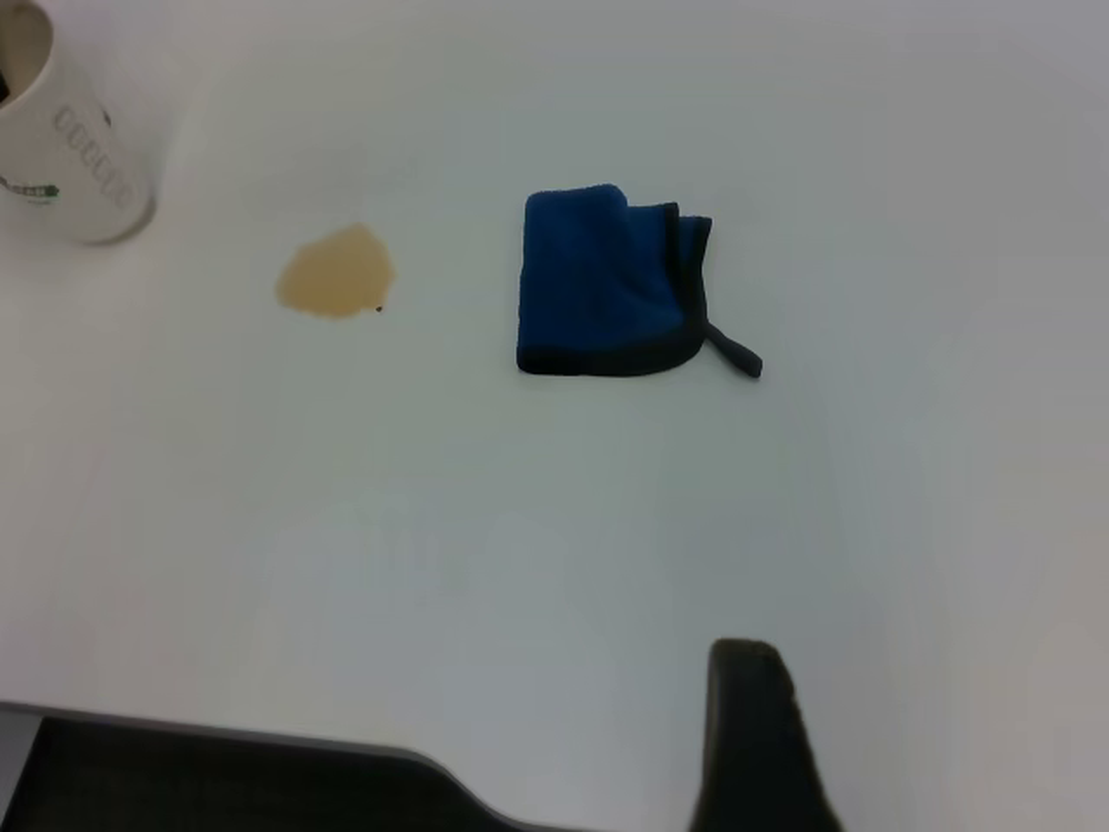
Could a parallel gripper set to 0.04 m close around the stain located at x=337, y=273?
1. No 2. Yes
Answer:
1
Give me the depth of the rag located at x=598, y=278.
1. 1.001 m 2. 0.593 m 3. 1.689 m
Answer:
2
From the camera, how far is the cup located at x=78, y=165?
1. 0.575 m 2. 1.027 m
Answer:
1
